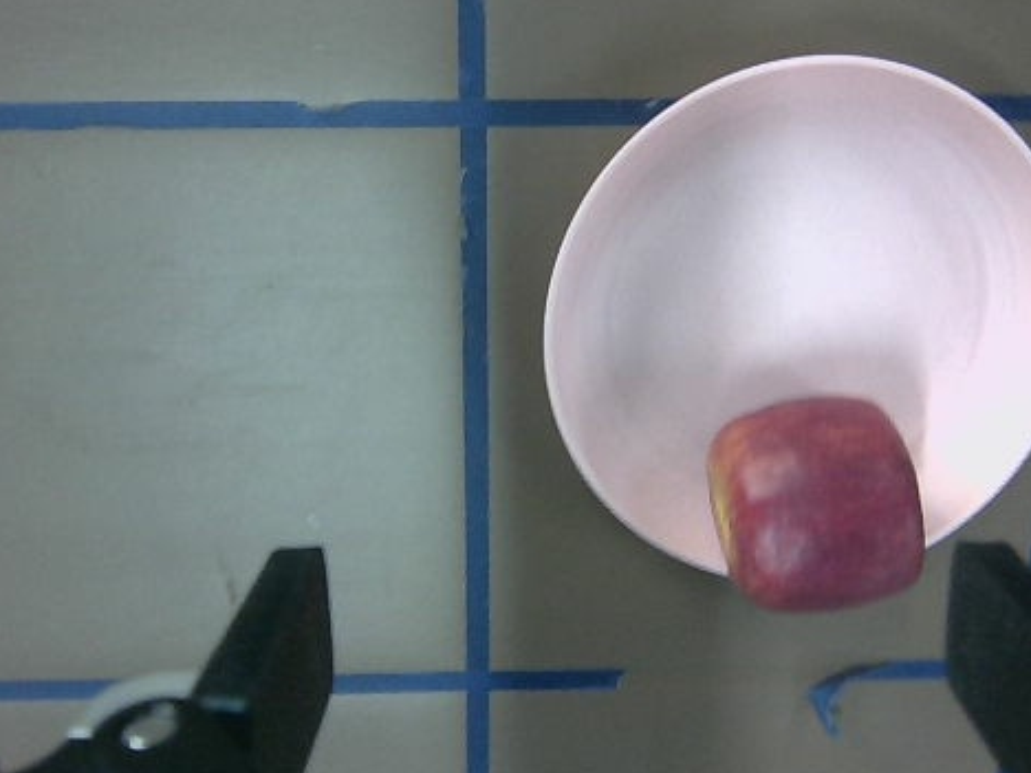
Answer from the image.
Question: Confirm or deny: the apple seen at x=816, y=494 is wider than 6.3 inches.
Answer: no

Question: Checking: how far is the apple seen at x=816, y=494 from my camera right now? Measure in inches.
Answer: Its depth is about 13.8 inches.

